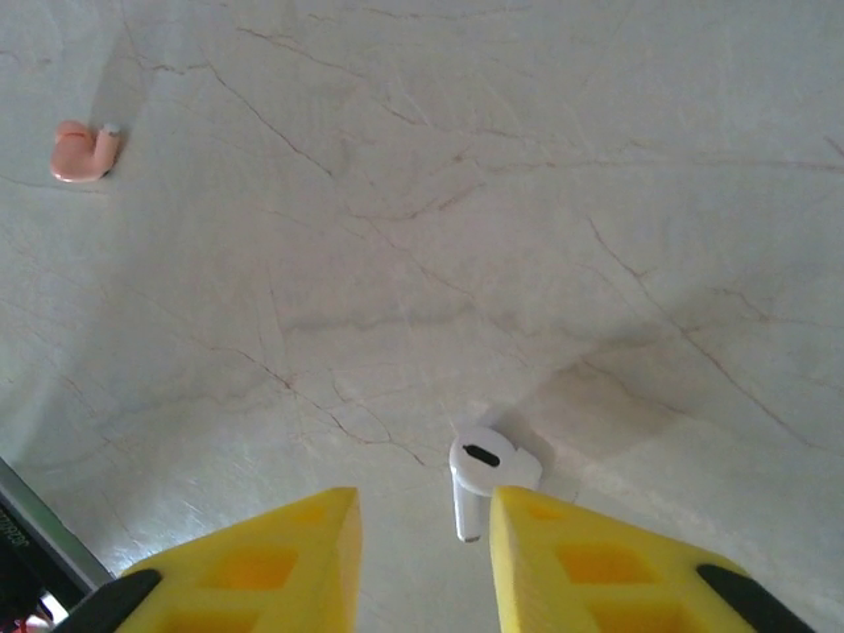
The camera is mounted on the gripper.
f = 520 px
Do you know how far the fingertips are from the pink earbud @ (83, 158)?
[A] 18.1 centimetres [B] 11.5 centimetres [C] 28.6 centimetres [D] 45.2 centimetres
Answer: A
Do you know how far the fingertips are from the white earbud @ (484, 462)?
[A] 3.1 centimetres [B] 5.6 centimetres
Answer: A
